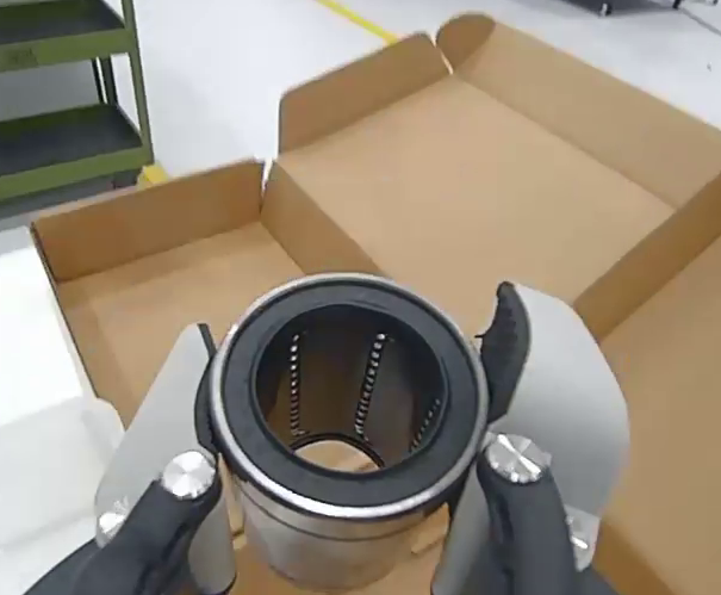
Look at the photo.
pixel [684, 122] distance from lens: 42.9 cm
Euclidean pixel [379, 433]–pixel [613, 154]: 40.1 cm
dist pixel [162, 278] to pixel [308, 200]: 14.4 cm
depth order pixel [35, 334] vs pixel [250, 42] - farther: pixel [250, 42]
camera range gap pixel [162, 278] over pixel [379, 433]: 35.4 cm
estimated depth of pixel [613, 154]: 45.6 cm
